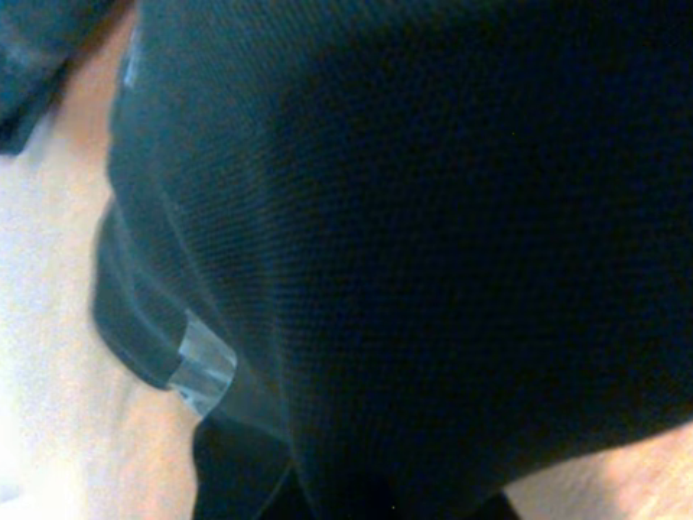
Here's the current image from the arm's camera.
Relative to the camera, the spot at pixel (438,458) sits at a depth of 7 cm.
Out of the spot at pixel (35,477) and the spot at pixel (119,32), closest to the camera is the spot at pixel (119,32).
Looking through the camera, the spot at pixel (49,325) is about 27 cm away.
